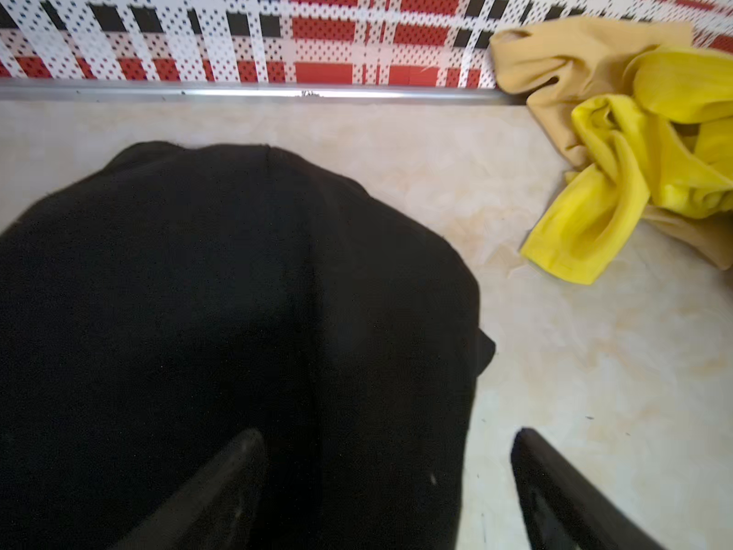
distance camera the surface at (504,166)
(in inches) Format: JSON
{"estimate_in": 13}
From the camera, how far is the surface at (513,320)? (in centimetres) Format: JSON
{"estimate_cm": 26}
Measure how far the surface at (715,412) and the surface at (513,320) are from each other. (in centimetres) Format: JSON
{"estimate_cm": 20}
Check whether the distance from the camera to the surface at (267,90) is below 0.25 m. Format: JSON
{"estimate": false}
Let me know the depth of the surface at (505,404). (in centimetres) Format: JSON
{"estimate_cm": 23}
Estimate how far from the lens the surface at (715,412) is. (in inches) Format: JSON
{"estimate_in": 10}
